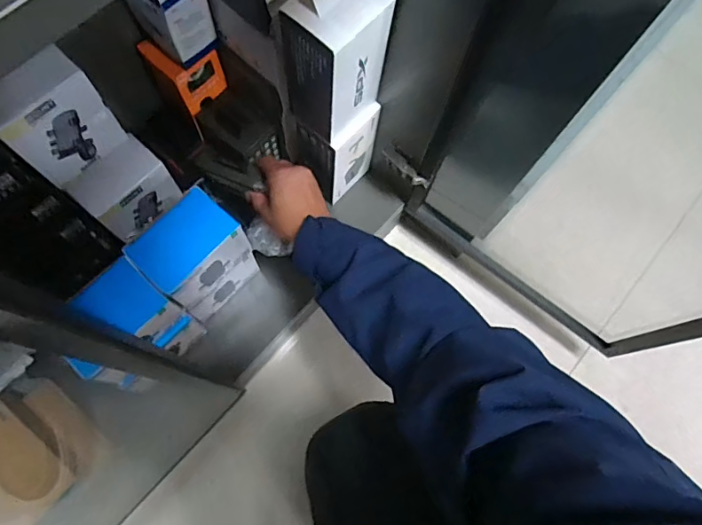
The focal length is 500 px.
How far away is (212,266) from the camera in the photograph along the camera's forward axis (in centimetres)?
62.6

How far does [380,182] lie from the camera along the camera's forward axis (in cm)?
81.3

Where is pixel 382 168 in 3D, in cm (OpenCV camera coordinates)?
(5.0, -15.1, 79.6)

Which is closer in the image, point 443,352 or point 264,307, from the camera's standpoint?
point 443,352

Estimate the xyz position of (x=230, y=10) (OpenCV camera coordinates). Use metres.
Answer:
(-0.134, -0.281, 0.551)

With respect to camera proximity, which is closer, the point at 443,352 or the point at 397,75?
the point at 443,352

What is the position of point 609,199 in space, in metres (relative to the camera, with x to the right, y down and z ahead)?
(0.486, -0.120, 0.926)

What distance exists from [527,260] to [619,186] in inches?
8.78

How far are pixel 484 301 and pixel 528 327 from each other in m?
0.09

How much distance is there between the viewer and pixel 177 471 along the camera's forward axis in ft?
2.43

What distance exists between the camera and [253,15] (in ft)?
1.70

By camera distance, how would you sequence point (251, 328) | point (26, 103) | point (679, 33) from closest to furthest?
point (26, 103) < point (251, 328) < point (679, 33)

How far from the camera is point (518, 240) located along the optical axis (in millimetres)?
926

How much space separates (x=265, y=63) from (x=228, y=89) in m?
0.14

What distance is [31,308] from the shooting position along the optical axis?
63.1 cm

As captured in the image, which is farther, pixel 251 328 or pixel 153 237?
pixel 251 328

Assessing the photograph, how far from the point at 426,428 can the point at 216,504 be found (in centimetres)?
50.9

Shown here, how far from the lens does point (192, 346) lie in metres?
0.73

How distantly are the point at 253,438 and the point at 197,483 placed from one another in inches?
4.05

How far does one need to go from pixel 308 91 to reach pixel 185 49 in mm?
168

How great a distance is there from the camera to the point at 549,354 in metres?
0.86

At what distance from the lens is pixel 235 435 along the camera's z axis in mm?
756

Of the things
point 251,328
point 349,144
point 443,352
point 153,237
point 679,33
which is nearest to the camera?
point 443,352
